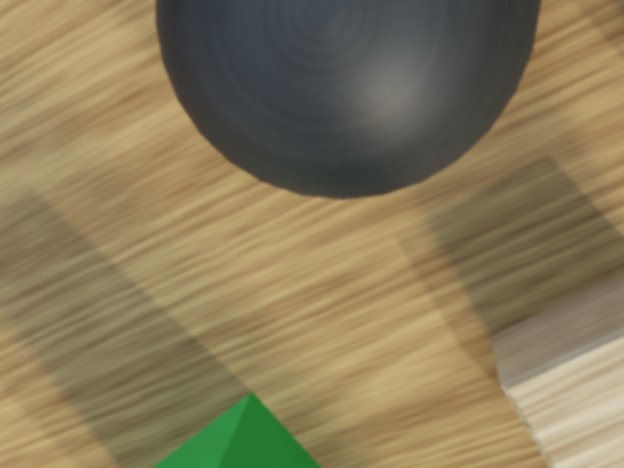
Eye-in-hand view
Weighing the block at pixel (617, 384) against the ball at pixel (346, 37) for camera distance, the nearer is the ball.
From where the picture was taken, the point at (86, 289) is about 21.8 centimeters away.
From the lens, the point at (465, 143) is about 14.7 centimeters away.
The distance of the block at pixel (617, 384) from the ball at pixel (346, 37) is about 9.9 centimeters.
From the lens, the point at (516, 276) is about 20.2 centimeters away.
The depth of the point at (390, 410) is 21.6 centimeters.
